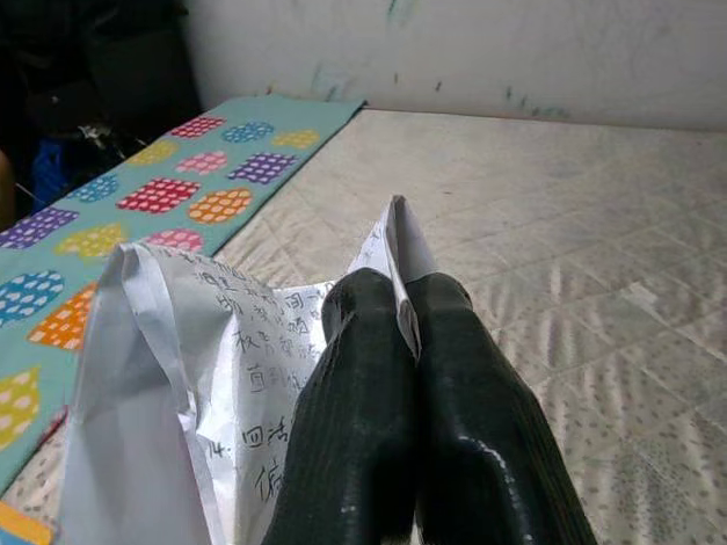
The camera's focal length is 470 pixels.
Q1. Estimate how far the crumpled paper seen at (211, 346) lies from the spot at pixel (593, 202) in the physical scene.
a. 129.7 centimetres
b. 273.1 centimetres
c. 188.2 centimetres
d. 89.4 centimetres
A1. d. 89.4 centimetres

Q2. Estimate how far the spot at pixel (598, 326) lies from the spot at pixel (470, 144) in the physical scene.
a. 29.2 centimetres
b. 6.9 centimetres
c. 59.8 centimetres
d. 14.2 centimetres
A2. c. 59.8 centimetres

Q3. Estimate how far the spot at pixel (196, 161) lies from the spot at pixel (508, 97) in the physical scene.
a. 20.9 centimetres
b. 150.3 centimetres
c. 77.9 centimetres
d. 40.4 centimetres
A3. c. 77.9 centimetres

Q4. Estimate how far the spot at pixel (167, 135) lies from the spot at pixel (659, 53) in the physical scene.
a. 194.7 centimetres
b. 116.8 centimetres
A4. b. 116.8 centimetres

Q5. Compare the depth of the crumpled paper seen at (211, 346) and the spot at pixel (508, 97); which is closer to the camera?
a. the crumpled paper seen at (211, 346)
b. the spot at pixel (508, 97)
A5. a. the crumpled paper seen at (211, 346)

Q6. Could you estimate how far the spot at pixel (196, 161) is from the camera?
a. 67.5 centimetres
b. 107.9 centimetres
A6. b. 107.9 centimetres

